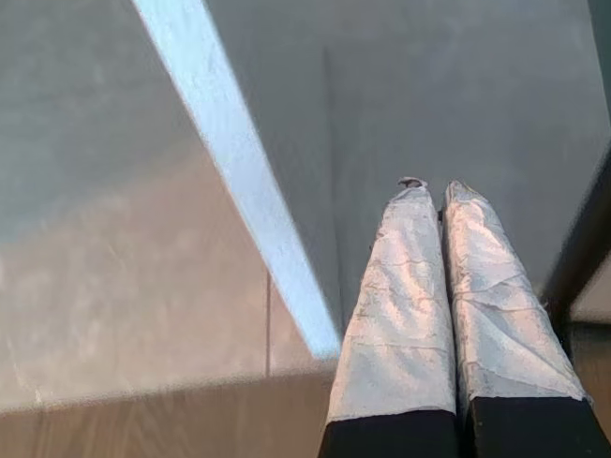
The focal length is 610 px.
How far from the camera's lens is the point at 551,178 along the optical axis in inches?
35.52

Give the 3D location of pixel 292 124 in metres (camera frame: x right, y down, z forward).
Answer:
(-0.011, -0.111, 0.655)

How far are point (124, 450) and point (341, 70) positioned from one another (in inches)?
28.54

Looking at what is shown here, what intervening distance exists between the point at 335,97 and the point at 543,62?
14.79 inches

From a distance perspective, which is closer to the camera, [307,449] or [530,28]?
[307,449]

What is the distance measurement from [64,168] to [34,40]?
411 millimetres

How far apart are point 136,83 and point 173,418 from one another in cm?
68.2

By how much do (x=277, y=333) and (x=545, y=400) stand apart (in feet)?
2.554

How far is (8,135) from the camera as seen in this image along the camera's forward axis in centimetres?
119.9

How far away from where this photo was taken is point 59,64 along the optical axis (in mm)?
1303

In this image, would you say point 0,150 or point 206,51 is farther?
point 0,150

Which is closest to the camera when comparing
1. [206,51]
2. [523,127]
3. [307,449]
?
[206,51]

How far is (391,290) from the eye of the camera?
10.1 cm

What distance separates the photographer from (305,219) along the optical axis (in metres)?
0.631

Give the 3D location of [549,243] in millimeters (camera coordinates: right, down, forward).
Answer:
(347, 21, 834)

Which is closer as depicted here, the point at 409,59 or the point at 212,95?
the point at 212,95

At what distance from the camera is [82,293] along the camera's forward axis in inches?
37.43

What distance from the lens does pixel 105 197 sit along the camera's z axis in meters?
1.061

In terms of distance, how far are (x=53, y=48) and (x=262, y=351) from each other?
871mm

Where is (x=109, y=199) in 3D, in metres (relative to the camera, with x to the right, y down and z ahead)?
(-0.316, -0.048, 1.053)

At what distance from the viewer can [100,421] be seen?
825 mm

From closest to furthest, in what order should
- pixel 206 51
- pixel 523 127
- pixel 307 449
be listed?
1. pixel 206 51
2. pixel 307 449
3. pixel 523 127

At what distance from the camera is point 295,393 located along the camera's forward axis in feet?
2.589
